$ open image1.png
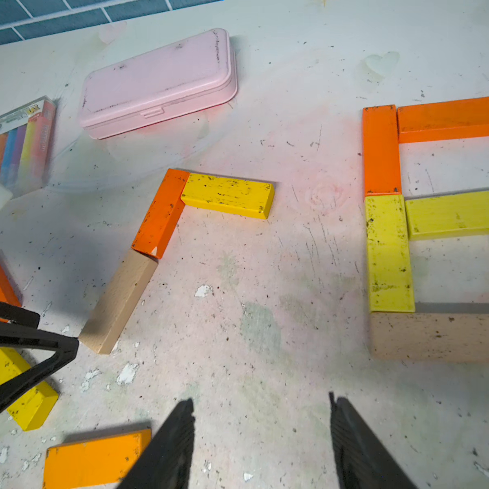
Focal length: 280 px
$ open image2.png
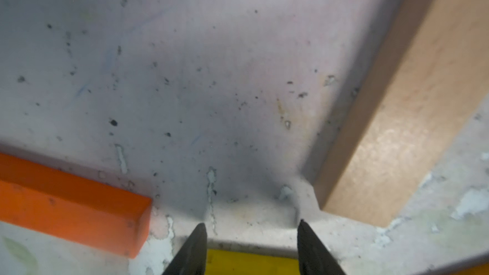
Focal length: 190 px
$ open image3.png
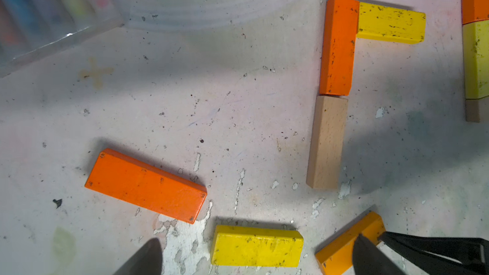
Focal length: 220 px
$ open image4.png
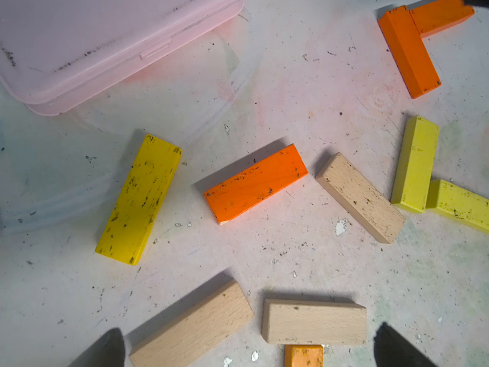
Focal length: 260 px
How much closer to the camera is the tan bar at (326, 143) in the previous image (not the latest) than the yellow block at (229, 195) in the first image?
4.4 cm
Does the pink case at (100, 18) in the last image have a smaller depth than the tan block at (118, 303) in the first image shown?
yes
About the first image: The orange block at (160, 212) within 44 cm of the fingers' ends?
yes
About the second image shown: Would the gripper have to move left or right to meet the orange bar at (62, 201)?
left
